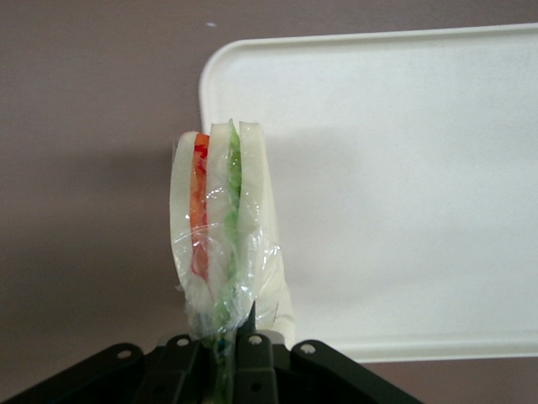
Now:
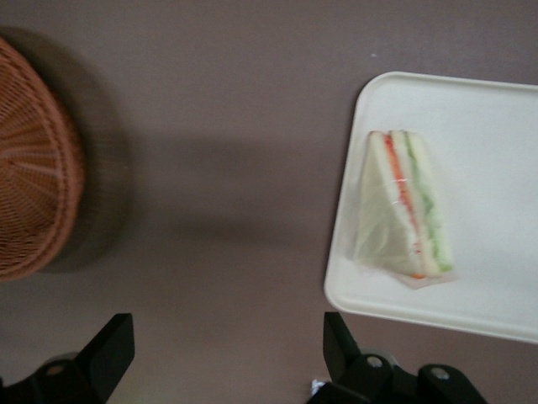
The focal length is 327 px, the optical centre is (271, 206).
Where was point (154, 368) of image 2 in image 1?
out of view
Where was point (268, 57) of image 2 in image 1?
[70, 50]
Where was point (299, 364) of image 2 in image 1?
out of view
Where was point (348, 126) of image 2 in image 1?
[203, 126]
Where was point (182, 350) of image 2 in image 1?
out of view
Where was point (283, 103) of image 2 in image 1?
[110, 111]
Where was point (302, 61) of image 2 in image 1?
[117, 48]
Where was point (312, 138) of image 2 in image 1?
[160, 150]
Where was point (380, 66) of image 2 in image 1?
[223, 37]
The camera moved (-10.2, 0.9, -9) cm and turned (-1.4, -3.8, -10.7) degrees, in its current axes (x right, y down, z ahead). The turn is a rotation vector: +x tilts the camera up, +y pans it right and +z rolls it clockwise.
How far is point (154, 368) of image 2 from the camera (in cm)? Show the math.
In image 1: out of view, so can't triangulate
Depth by eye ≈ 46.4 cm
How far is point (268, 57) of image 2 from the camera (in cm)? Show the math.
In image 1: (70, 50)
Lens distortion: small
Without the rotation = (70, 50) rotated by (1.4, 3.8, 10.7) degrees = (128, 14)
Disparity in x = 128 - 268 = -140 px
Pixels from centre = 128 - 271 = -143 px
Depth = (focal length × move right - pixels from centre × move ahead) / disparity = (327 × (-10.2) - (-143) × (-9)) / (-140) = (-3335.4 - 1287) / (-140) = -4622.4 / (-140) = 33.0 cm
